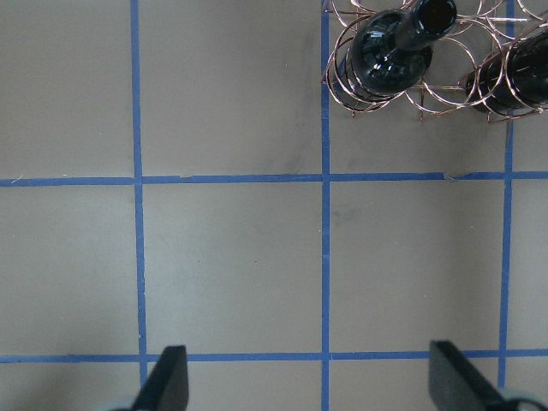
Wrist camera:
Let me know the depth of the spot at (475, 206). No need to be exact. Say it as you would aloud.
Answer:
Fifty-two centimetres
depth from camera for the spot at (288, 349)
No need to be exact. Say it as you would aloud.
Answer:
Fifty-three centimetres
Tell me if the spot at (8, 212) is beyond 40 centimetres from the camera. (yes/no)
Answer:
Yes
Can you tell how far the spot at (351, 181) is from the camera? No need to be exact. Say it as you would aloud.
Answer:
Fifty-one centimetres
